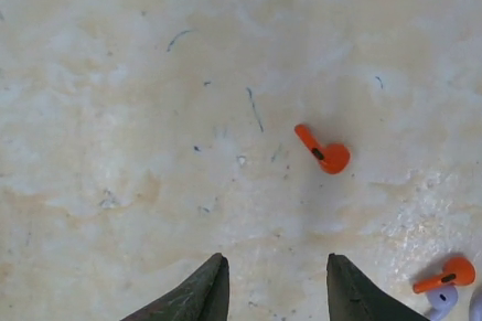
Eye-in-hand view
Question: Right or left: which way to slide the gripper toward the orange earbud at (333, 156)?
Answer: Right

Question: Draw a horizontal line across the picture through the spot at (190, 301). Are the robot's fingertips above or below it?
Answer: Above

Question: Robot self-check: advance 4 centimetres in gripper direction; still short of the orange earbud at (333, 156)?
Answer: Yes

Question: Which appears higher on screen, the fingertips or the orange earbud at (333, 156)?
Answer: The orange earbud at (333, 156)

